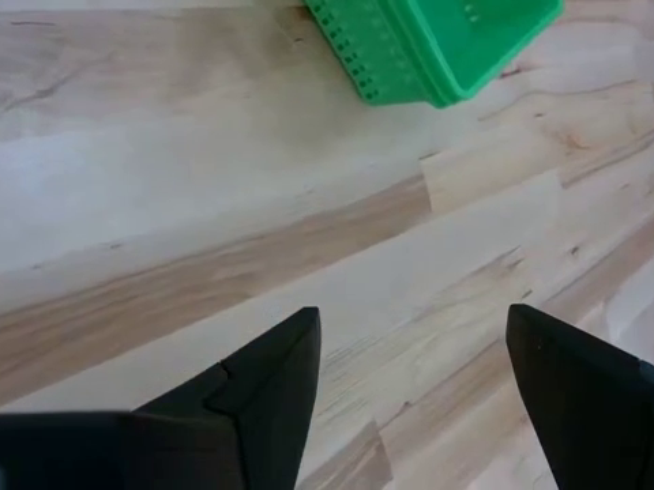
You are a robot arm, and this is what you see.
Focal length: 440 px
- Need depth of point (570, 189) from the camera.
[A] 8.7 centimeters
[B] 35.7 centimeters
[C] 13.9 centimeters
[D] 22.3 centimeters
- [B]
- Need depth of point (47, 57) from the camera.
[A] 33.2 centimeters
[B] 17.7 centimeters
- [B]
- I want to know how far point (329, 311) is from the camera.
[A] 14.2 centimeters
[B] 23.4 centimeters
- [B]
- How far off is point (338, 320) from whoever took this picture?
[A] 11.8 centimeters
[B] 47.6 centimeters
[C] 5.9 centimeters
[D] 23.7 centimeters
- [D]
